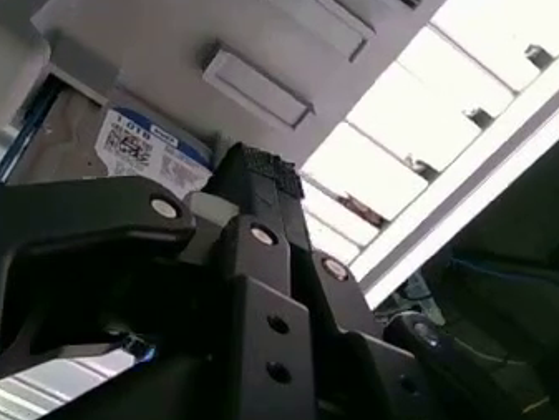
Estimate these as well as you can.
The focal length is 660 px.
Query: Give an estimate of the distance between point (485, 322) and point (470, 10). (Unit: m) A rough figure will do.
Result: 1.27
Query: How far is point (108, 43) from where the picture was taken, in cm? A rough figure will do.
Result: 31
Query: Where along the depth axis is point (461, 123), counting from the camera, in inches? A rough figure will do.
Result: 14
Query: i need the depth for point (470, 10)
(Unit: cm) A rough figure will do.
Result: 33
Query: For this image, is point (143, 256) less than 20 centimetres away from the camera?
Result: yes
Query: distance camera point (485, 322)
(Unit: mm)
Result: 1498
